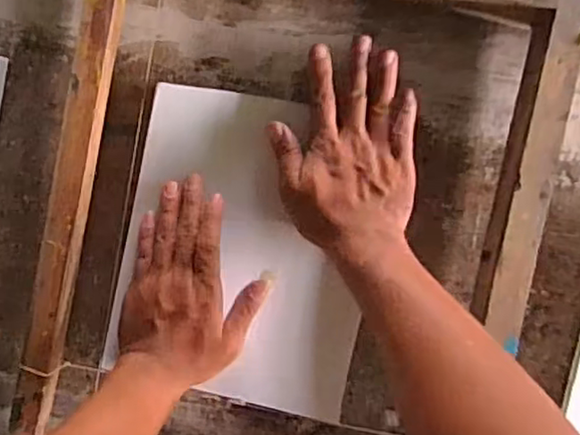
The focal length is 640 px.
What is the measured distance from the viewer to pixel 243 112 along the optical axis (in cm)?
55.4

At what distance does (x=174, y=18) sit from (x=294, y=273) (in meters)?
0.252

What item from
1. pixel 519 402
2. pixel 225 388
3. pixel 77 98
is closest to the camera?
pixel 519 402

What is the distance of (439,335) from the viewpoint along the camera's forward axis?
446mm

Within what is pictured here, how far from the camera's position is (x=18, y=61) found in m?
0.554

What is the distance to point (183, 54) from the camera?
1.855 feet

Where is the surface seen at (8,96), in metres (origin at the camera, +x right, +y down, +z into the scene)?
(-0.261, -0.113, 0.552)

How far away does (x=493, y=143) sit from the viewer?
1.931 feet

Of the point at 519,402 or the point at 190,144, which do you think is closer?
the point at 519,402

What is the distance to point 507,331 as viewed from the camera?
1.805ft

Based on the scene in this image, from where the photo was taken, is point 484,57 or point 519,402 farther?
point 484,57

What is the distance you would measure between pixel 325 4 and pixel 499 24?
148 millimetres

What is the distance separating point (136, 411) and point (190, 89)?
0.271 meters

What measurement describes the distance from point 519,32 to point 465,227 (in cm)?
17.1

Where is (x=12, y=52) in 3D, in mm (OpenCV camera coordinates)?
(-257, -154, 553)

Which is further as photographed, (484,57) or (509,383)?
(484,57)

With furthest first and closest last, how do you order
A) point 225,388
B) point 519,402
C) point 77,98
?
1. point 225,388
2. point 77,98
3. point 519,402

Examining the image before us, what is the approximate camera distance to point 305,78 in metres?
0.568

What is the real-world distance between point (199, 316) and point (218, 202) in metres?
0.100

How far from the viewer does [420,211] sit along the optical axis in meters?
0.593

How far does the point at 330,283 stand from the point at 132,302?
0.174 m

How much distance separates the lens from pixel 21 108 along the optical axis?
55.6 cm

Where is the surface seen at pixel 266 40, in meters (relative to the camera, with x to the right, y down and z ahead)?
(-0.023, -0.157, 0.566)
